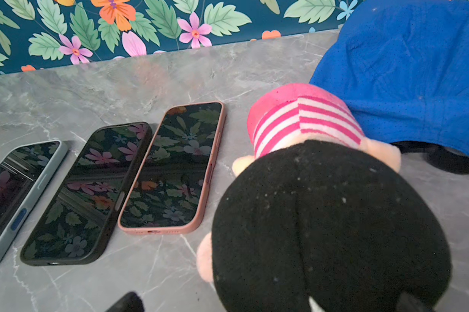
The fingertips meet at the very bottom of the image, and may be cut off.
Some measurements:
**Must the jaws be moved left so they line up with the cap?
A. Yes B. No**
B. No

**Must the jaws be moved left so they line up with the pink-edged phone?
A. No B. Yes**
B. Yes

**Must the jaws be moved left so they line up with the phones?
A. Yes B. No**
A. Yes

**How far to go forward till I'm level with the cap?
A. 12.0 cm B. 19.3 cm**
B. 19.3 cm

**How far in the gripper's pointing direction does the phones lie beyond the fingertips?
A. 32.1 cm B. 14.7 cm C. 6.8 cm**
B. 14.7 cm

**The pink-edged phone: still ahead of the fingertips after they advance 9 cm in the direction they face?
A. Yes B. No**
A. Yes

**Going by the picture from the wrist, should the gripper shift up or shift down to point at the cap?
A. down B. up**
B. up

